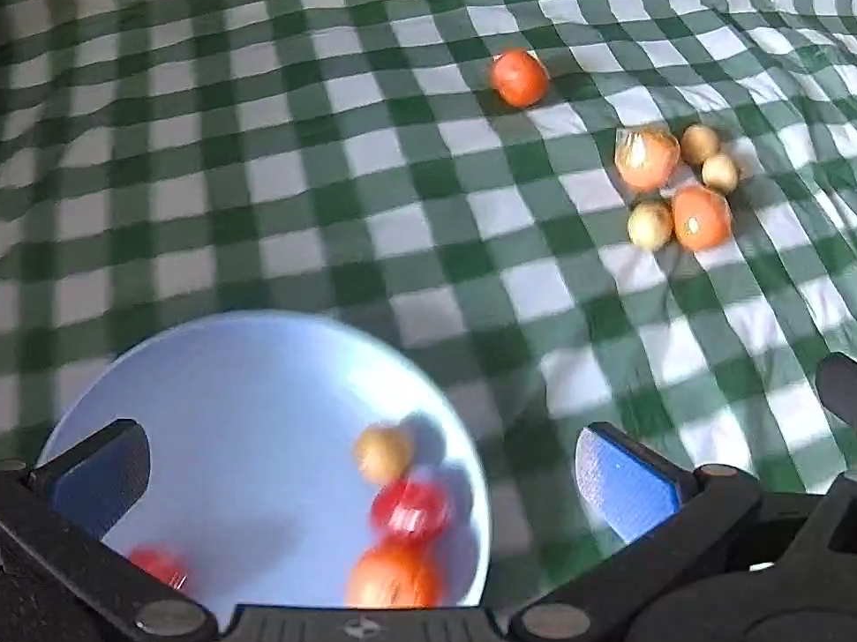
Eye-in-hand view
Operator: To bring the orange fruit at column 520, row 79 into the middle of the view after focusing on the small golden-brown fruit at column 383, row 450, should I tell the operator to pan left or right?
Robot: Right.
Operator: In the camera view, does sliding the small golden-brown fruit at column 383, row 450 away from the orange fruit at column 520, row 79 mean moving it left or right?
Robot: Left.
